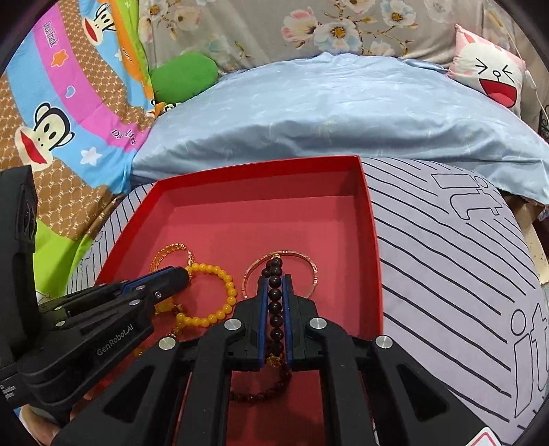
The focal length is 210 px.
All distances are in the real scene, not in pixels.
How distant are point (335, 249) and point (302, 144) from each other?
21.1 cm

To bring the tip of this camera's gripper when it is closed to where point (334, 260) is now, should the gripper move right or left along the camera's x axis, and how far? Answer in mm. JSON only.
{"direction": "right", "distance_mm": 46}

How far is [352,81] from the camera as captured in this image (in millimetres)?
427

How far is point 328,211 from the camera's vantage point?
202 millimetres

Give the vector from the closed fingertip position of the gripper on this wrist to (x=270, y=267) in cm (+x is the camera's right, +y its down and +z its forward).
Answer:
(-0.4, -1.3, 0.5)

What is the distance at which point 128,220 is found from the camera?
0.302m

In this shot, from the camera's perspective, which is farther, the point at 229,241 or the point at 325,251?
the point at 229,241

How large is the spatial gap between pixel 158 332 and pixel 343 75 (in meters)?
0.714

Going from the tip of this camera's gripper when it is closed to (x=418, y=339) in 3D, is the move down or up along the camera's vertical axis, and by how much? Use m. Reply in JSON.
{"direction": "down", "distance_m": 0.038}

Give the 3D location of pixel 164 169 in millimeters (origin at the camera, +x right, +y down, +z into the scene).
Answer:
(-236, -130, 393)

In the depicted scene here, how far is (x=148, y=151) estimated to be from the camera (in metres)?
0.397

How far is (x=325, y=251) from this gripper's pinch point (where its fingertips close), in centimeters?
6.4

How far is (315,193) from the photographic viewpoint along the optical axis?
21.3 centimetres

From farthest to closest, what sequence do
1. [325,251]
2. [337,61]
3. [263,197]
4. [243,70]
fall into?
1. [243,70]
2. [337,61]
3. [263,197]
4. [325,251]

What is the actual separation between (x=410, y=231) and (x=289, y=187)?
0.414ft

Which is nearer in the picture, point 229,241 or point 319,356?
point 319,356

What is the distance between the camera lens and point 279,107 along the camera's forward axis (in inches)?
14.03

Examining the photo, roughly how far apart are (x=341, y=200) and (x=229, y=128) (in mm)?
246

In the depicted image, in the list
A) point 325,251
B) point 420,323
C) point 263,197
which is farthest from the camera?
point 263,197

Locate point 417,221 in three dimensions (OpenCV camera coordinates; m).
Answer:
(0.133, -0.009, 0.168)

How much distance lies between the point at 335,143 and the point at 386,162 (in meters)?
0.099

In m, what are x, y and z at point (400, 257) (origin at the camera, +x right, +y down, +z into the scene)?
(0.102, 0.021, 0.152)

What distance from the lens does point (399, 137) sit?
267mm

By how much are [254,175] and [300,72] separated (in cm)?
63.9

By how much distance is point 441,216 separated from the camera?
0.163 meters

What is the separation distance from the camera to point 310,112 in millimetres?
311

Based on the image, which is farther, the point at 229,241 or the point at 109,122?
the point at 109,122
